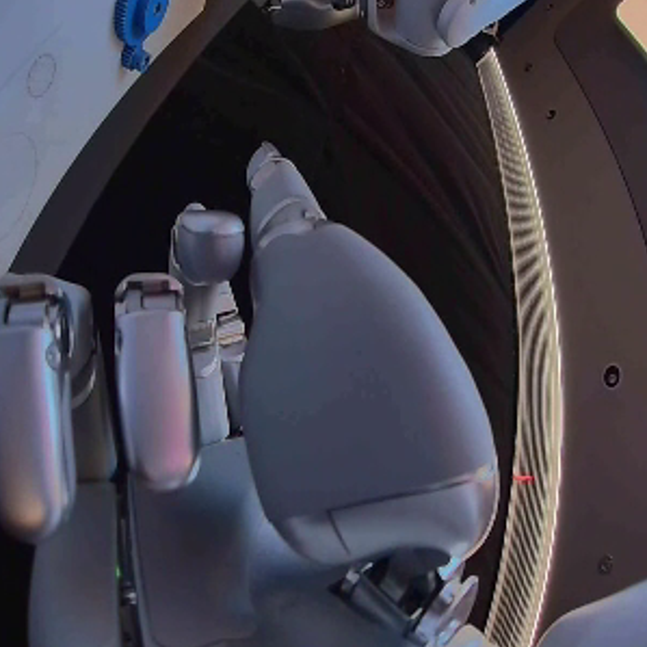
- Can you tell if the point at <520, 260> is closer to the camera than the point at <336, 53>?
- no
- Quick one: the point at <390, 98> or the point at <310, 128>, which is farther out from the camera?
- the point at <390, 98>
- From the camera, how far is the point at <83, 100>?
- ~5.4 in
